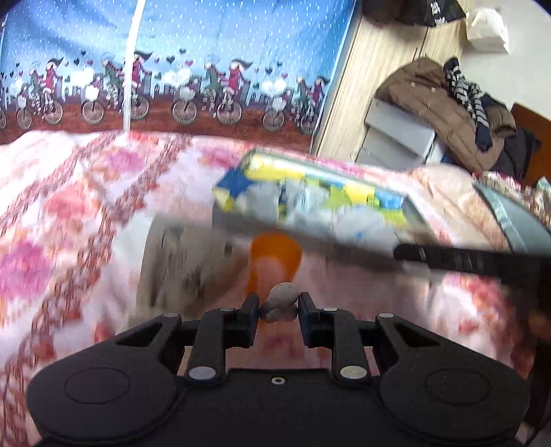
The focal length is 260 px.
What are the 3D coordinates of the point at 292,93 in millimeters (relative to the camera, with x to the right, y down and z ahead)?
(61, -616, 983)

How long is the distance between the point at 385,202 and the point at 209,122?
2.545 ft

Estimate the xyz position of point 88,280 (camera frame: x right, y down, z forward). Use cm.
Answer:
(-19.0, 4.4, 20.4)

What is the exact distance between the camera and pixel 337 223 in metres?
0.36

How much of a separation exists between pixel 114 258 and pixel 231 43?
0.92 metres

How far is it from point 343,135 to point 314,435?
1296mm

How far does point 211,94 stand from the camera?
87.4 cm

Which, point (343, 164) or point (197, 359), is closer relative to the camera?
point (197, 359)

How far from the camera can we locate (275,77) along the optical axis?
2.994ft

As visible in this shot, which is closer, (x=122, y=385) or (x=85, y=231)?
(x=122, y=385)

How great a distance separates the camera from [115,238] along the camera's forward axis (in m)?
0.24

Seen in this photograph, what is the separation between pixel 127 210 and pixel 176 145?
252 millimetres

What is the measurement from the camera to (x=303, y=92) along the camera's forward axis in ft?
3.27

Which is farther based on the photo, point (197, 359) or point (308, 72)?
point (308, 72)

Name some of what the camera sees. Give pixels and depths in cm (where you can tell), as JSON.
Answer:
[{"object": "pink floral bedspread", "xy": [69, 220], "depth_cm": 25.0}, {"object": "orange plastic cup", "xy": [274, 261]}, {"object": "beige drawstring sack", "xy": [179, 261], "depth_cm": 21.1}, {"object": "shallow metal tray", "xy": [310, 237], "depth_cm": 32.0}]

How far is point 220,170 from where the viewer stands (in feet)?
1.52

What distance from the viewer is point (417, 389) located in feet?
0.16

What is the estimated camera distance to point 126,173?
37.5cm
